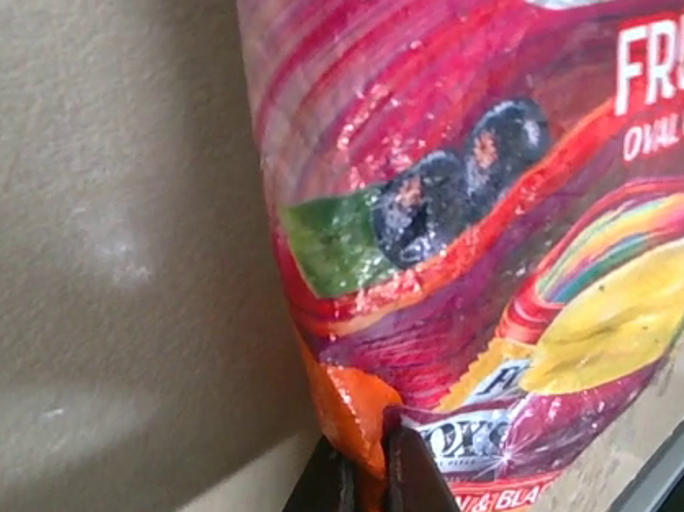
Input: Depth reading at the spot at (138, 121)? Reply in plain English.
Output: 2.8 inches from the camera.
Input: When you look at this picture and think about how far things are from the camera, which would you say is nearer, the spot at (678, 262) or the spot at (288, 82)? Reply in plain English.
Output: Should be the spot at (288, 82).
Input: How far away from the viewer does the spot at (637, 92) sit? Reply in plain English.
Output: That's 3.3 inches.
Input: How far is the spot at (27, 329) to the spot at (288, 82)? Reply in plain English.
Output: It comes to 1.5 inches.
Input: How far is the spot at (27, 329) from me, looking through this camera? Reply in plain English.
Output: It's about 2.7 inches away.
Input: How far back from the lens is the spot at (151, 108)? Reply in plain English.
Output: Close to 2.8 inches.
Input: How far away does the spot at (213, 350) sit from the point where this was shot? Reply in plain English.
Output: It's 3.5 inches away.
